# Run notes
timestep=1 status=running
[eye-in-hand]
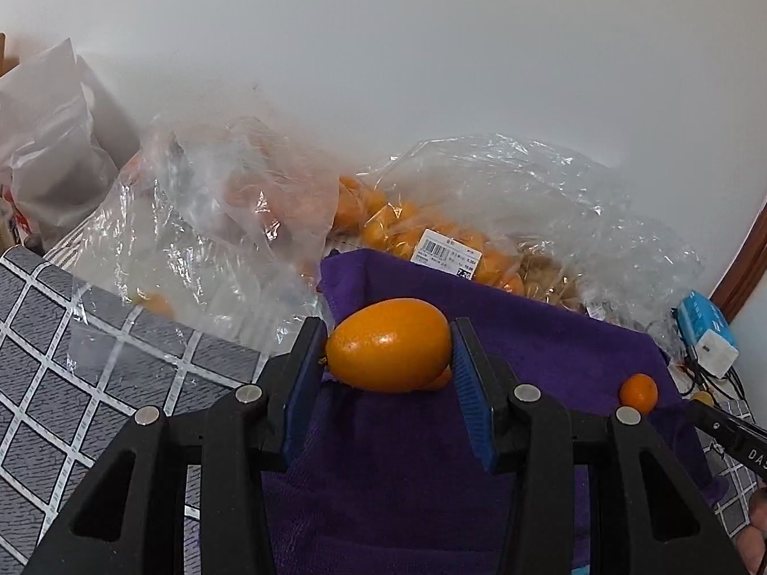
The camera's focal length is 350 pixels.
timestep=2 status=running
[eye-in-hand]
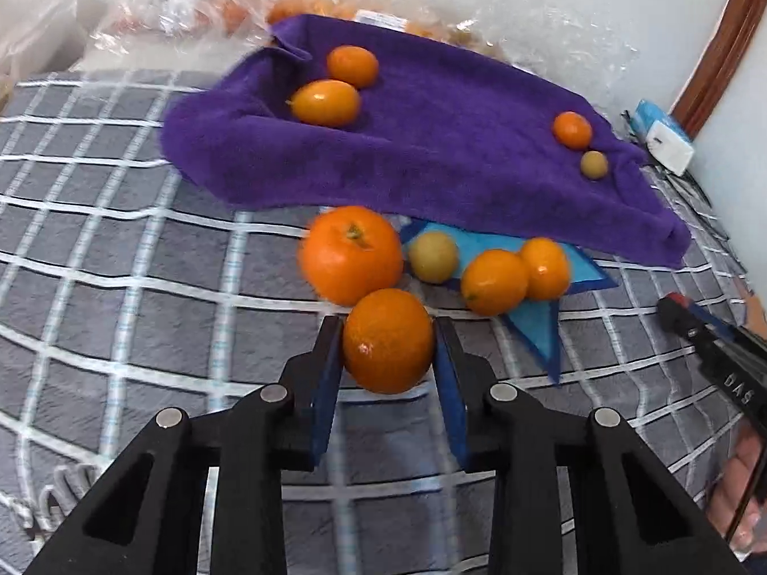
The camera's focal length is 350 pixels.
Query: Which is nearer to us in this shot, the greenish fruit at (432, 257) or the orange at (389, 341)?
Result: the orange
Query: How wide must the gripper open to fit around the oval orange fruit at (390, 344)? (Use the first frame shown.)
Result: 4.0 centimeters
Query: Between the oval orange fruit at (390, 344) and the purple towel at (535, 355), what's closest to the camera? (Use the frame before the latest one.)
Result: the oval orange fruit
